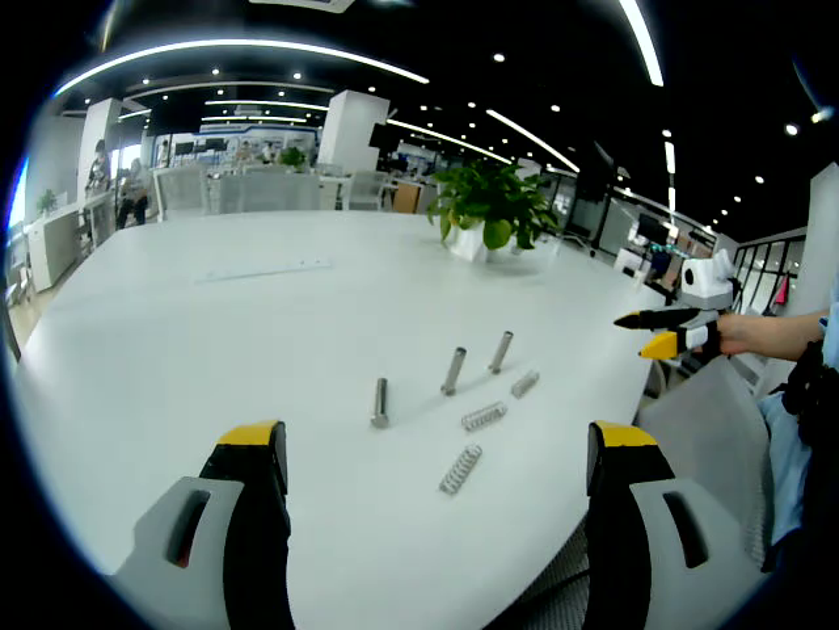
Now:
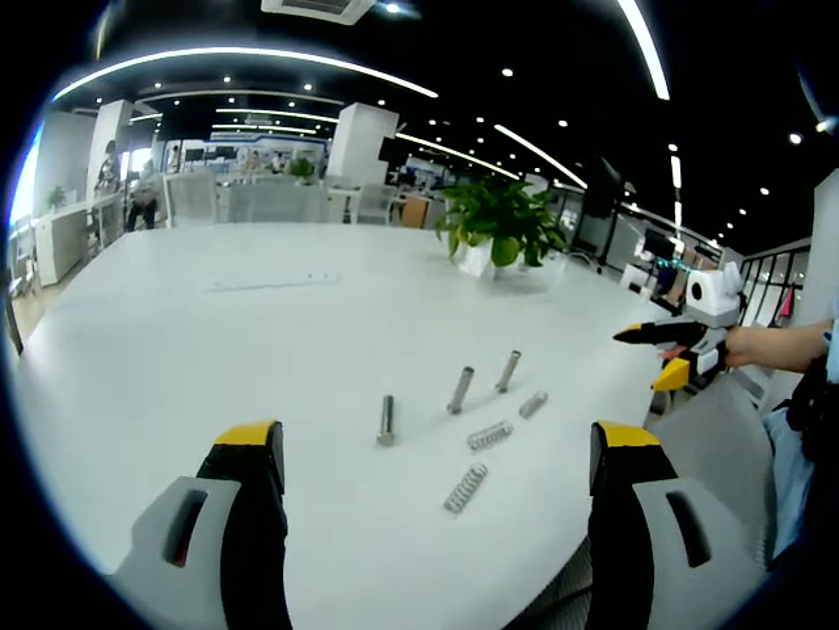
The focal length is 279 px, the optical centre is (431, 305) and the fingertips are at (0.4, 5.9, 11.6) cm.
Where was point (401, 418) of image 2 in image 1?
[395, 401]
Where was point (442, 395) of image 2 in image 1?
[435, 377]
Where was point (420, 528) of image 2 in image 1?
[415, 511]
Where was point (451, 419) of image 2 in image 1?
[445, 400]
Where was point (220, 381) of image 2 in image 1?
[217, 372]
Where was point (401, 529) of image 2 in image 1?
[397, 512]
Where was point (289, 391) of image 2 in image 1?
[284, 379]
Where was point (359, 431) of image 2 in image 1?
[353, 414]
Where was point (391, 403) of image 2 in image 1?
[385, 386]
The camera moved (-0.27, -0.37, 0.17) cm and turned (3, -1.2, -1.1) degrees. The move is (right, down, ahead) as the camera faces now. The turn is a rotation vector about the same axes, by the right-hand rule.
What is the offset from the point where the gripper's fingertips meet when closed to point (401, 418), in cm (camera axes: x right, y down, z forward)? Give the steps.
Same point in image 1: (395, 401)
Lens distortion: small
With the camera's turn undone = (395, 401) rotated by (-3, 1.2, 1.1) degrees = (398, 417)
Parallax in x = 398 - 401 = -3 px, too small to triangulate
Depth by eye: about 26.5 cm
Right of the camera: about -3.1 cm
Down from the camera: about 11.4 cm
From the fingertips = (right, down, depth) - fingertips = (-3.1, 11.4, 26.5) - (0.4, 5.9, 11.6) = (-3.5, 5.5, 14.9) cm
Between the fingers? no
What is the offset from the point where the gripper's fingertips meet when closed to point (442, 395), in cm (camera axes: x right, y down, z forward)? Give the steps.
Same point in image 1: (435, 377)
Lens distortion: small
With the camera's turn undone = (435, 377) rotated by (-3, 1.2, 1.1) degrees = (439, 393)
Parallax in x = 439 - 442 = -3 px, too small to triangulate
Depth by eye: about 31.1 cm
Right of the camera: about 1.3 cm
Down from the camera: about 10.4 cm
From the fingertips = (right, down, depth) - fingertips = (1.3, 10.4, 31.1) - (0.4, 5.9, 11.6) = (0.9, 4.5, 19.5) cm
Between the fingers? no
